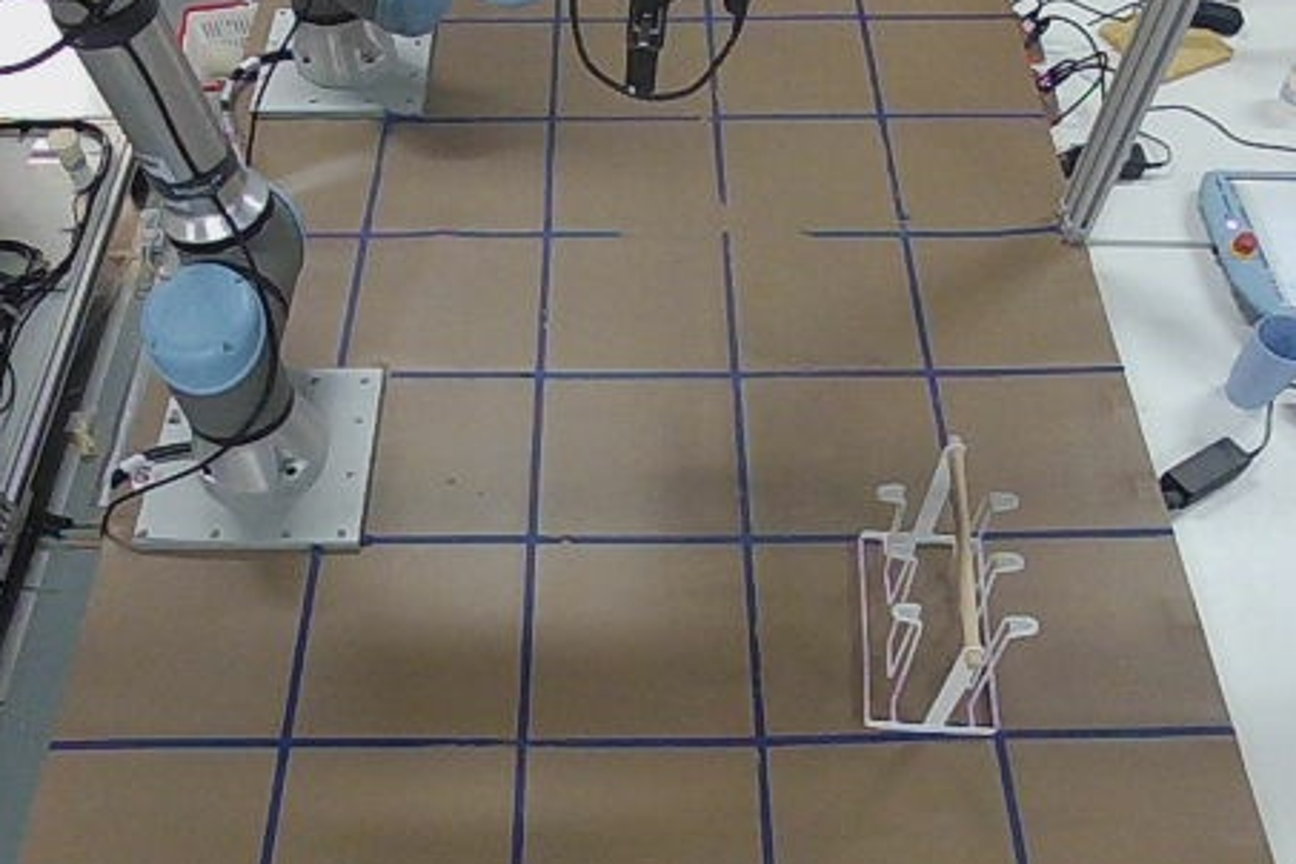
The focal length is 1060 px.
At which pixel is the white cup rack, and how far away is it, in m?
(934, 642), 1.107 m
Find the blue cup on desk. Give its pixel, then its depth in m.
(1283, 344), 1.312 m
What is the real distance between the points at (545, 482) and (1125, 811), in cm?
69.9
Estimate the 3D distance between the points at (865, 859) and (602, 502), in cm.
48.3
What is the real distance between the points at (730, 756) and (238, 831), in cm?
48.4
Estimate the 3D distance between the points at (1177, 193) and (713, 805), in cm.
120.3
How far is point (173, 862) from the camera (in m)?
1.003
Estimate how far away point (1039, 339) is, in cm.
131.4
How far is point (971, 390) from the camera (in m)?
1.277
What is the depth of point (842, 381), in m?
1.287
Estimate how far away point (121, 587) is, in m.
1.151
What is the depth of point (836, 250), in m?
1.399
